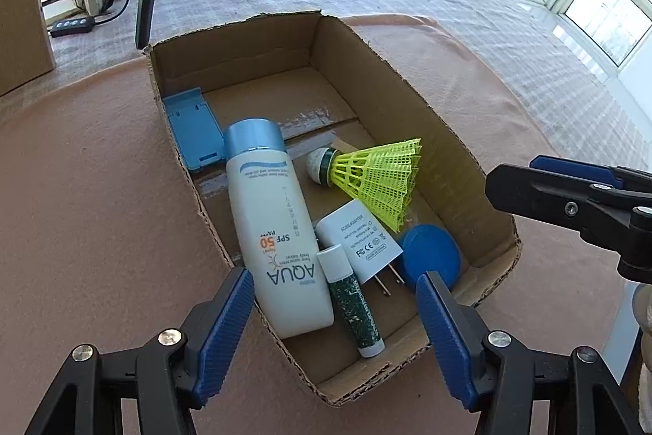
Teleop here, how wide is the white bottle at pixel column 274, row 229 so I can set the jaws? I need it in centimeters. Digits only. 4.4
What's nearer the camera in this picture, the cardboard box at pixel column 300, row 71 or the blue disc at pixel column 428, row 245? blue disc
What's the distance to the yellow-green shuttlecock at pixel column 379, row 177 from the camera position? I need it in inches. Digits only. 8.2
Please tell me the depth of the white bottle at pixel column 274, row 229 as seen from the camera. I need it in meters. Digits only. 0.180
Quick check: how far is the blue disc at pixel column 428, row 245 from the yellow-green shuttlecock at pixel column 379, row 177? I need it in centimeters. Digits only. 5.9
